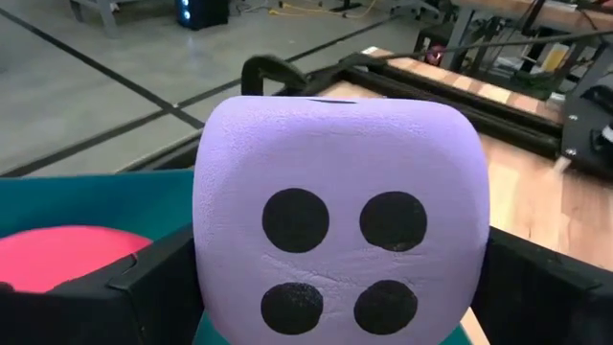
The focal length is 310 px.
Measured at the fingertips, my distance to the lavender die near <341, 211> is 36 mm.
